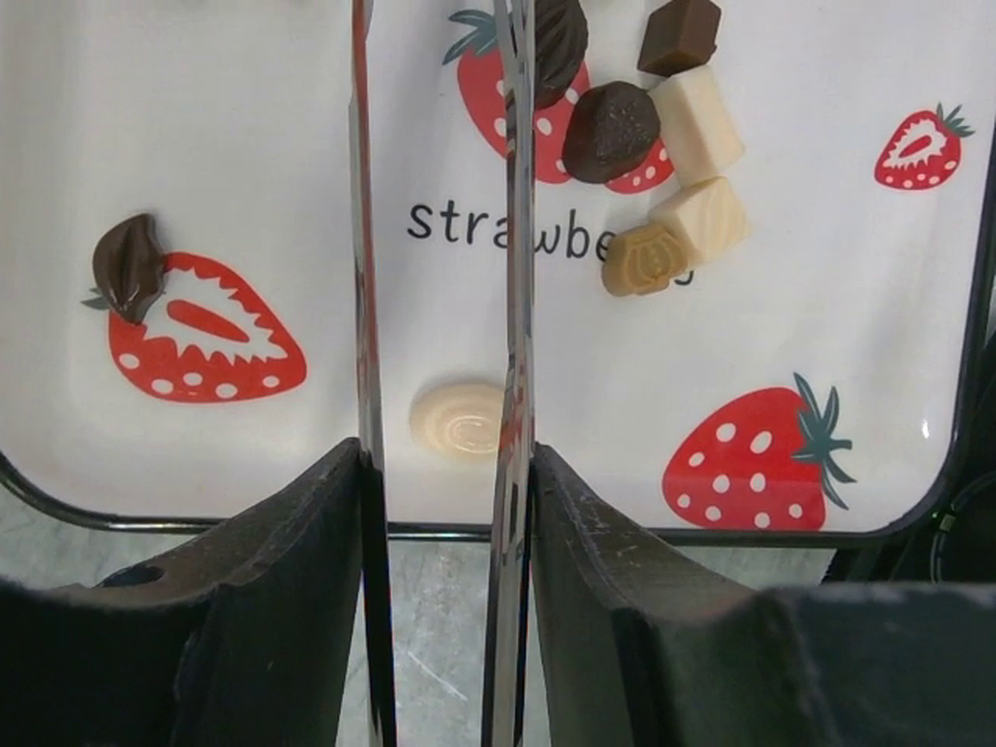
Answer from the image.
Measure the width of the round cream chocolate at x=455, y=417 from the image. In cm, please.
roughly 3.1 centimetres

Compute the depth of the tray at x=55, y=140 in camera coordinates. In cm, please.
roughly 19.3 centimetres

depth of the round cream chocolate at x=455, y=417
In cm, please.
roughly 22.8 centimetres

